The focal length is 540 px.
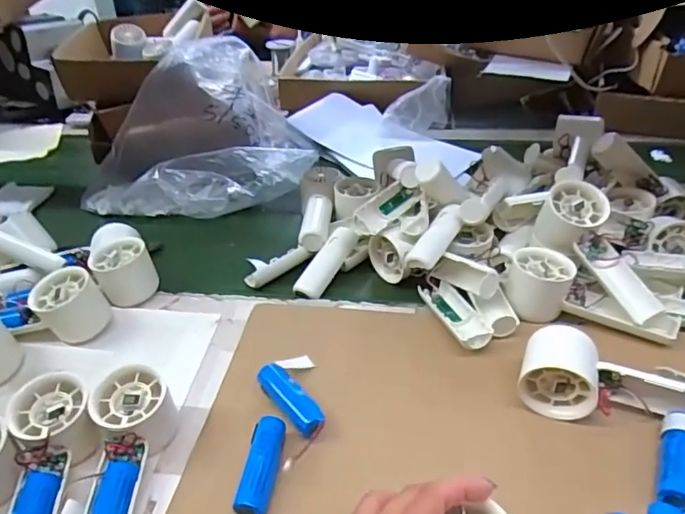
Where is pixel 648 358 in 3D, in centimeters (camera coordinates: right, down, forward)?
(27.5, 9.1, 48.7)

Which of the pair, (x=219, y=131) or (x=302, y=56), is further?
(x=302, y=56)

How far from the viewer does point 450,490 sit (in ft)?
1.041

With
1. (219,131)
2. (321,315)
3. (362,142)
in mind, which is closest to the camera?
(321,315)

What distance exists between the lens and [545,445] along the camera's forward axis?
1.390 feet

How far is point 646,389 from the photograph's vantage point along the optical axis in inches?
16.33

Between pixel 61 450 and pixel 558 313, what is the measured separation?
0.440 meters

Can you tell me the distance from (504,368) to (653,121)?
563 mm

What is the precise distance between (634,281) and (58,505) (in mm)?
508

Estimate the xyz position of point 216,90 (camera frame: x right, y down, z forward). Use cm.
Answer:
(-17.8, -23.7, 76.9)

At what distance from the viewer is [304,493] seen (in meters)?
0.397

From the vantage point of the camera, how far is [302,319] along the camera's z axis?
0.543 metres

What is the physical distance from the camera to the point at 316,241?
61.6 centimetres

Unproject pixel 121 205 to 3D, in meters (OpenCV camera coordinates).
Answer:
(-0.300, -0.070, 0.735)

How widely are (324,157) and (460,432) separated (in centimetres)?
51.7

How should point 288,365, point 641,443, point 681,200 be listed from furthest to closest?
point 681,200 → point 288,365 → point 641,443

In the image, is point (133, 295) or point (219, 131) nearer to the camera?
point (133, 295)

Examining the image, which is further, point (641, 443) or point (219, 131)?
point (219, 131)

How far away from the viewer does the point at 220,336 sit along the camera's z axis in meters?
0.536

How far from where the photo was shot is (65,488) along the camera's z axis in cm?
39.1

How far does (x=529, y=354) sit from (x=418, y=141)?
486 mm

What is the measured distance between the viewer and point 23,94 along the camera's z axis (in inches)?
42.08

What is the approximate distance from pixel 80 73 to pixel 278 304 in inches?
22.03
